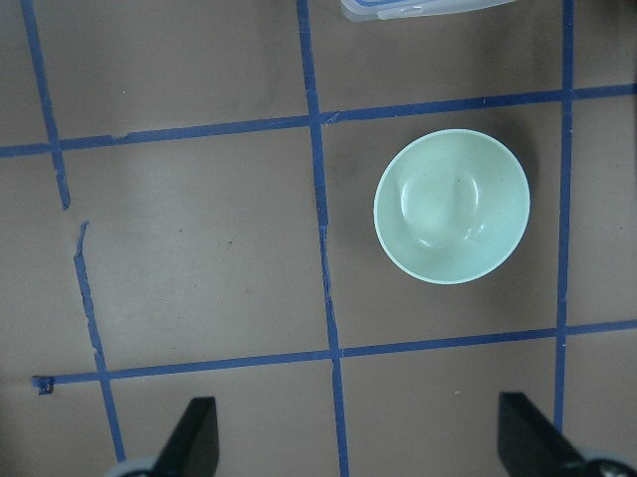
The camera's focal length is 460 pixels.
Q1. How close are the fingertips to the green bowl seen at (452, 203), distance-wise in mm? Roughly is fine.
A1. approx 328 millimeters

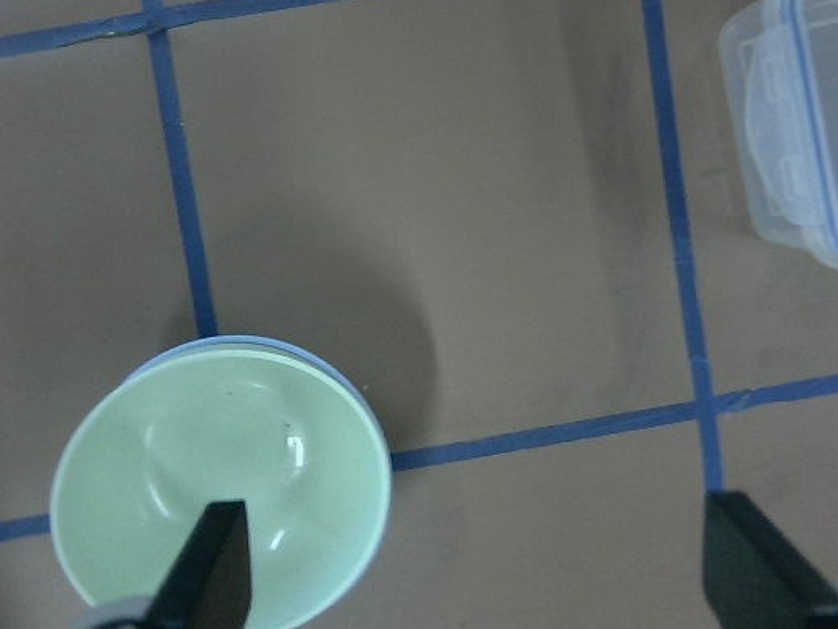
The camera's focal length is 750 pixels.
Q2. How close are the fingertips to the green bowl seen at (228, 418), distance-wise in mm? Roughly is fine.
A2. approx 231 millimeters

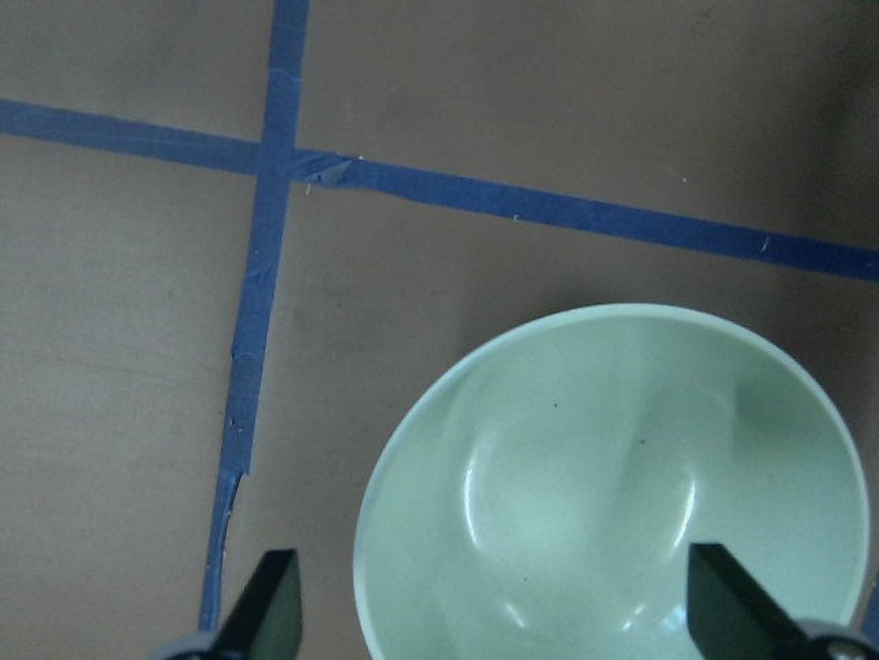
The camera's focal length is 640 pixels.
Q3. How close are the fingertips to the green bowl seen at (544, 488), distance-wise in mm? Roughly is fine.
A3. approx 61 millimeters

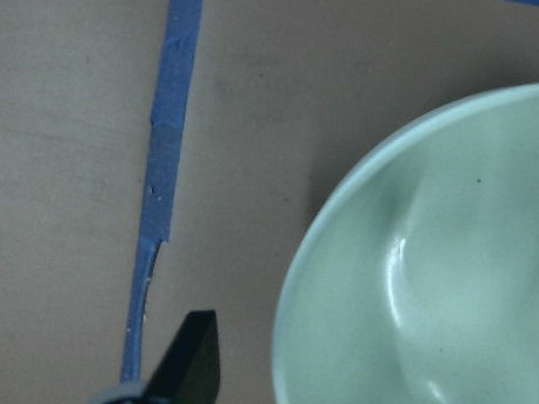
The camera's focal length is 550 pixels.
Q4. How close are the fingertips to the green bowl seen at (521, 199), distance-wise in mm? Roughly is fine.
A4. approx 61 millimeters

